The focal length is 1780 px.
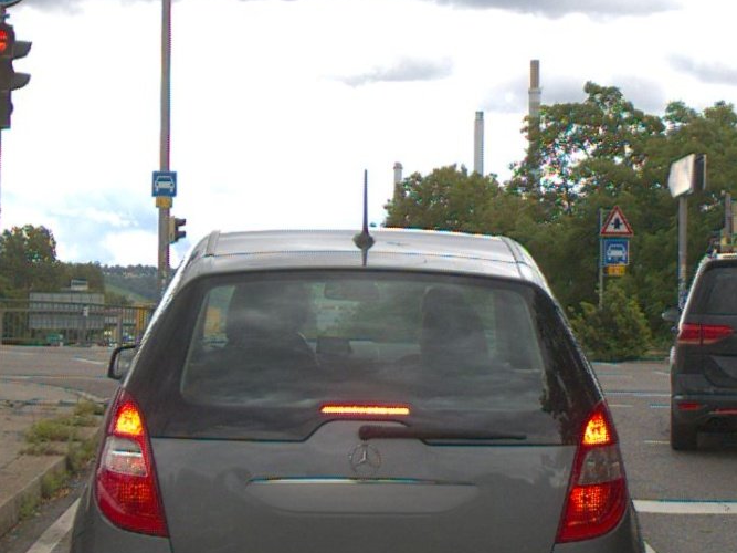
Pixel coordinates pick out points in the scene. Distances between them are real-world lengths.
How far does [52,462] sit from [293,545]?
655 centimetres

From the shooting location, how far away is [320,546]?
521 cm

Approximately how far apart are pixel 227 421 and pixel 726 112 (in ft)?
189

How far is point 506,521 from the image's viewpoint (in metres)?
5.07

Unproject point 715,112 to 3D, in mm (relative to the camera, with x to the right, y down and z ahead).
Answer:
(11872, -5345, 60899)

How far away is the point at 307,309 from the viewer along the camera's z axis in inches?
243

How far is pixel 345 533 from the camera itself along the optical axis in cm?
514

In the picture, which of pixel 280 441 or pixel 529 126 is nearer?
pixel 280 441

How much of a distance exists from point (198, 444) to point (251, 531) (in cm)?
28

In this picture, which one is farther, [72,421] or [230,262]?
[72,421]

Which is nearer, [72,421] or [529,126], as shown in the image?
[72,421]

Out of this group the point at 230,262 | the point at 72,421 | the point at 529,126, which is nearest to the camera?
the point at 230,262

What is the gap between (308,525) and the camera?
16.9 ft

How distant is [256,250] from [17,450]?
694 centimetres

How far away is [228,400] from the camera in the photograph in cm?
515

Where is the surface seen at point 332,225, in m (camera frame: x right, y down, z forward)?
(-0.13, -0.17, 6.12)

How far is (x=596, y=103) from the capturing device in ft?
249

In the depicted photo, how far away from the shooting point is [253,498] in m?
5.07

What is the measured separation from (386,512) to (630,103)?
71.8 m

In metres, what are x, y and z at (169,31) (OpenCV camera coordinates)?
(-5.18, -6.07, 46.36)

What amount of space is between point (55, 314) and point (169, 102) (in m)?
7.37

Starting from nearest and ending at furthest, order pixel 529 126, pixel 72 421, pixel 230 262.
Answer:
pixel 230 262, pixel 72 421, pixel 529 126

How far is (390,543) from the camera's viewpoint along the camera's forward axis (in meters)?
5.06
